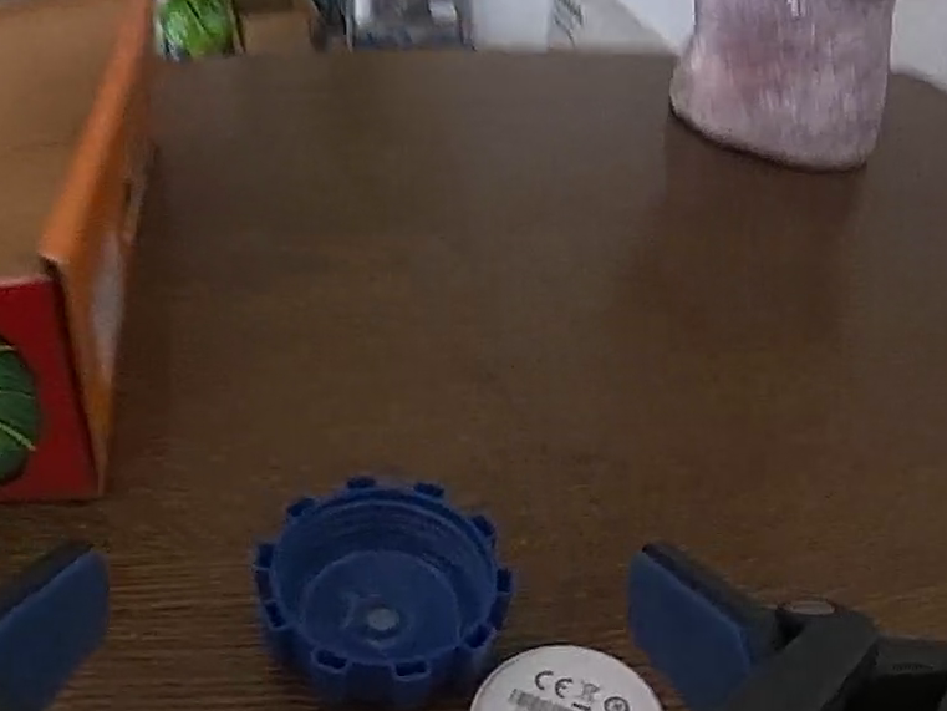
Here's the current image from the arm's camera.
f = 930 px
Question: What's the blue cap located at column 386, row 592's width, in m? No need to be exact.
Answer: 0.05

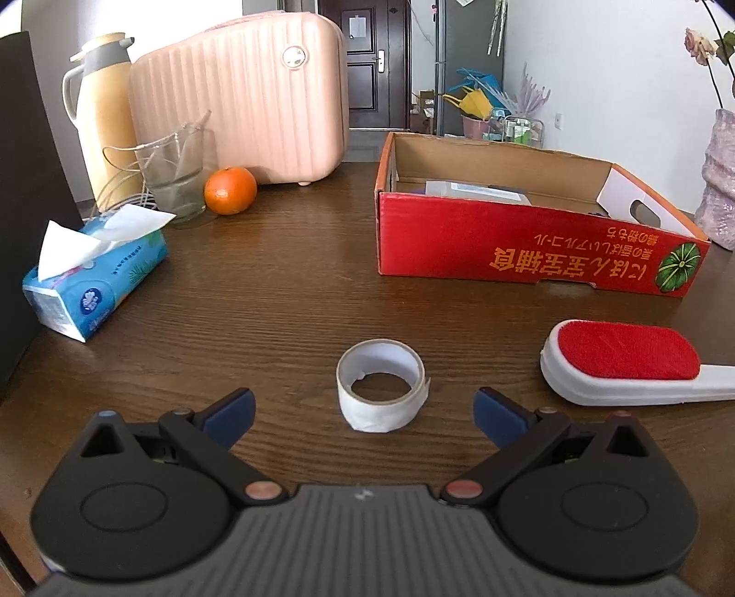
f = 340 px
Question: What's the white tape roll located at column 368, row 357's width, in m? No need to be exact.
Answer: 0.04

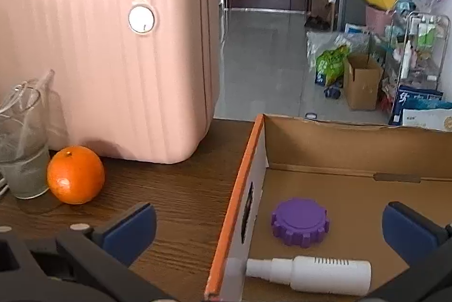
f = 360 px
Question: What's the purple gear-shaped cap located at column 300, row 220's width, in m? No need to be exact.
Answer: 0.05

